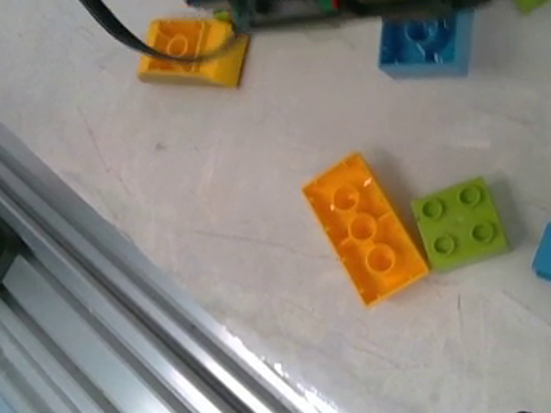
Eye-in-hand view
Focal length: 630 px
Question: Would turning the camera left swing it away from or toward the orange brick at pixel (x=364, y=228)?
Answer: away from

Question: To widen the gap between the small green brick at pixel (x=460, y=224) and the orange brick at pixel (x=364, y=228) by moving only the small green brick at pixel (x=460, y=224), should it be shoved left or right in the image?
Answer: right

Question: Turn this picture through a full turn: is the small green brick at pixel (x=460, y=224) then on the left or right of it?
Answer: right

